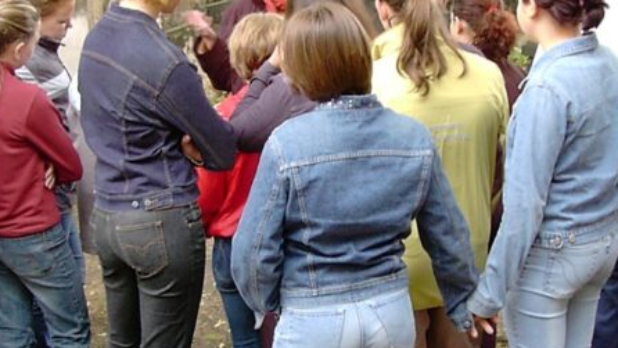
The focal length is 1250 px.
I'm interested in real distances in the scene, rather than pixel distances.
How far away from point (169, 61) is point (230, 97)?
70 centimetres

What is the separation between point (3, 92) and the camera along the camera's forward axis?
4590mm

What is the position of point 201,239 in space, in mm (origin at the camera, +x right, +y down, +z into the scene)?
(-355, 215, 4139)

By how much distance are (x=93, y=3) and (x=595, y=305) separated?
25.9 ft

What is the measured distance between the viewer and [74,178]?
15.7ft

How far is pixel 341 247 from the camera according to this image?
11.3 feet

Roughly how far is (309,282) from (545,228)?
0.84 meters

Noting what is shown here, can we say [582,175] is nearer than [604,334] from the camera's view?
Yes

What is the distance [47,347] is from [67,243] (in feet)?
2.13

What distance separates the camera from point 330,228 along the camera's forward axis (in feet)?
11.2

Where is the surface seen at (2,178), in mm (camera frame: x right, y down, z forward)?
(-1129, 15, 4613)

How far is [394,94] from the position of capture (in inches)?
156

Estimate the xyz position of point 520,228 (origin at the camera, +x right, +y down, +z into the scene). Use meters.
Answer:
(0.64, 0.16, 3.78)

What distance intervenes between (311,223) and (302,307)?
238 millimetres

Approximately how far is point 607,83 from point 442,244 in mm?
768

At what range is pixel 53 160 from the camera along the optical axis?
4.67 metres

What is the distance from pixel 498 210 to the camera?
4.46 meters

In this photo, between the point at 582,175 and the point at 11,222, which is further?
the point at 11,222

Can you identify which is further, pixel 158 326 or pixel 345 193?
pixel 158 326

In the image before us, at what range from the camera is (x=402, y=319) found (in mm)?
3543

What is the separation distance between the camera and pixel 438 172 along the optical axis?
3.56 m
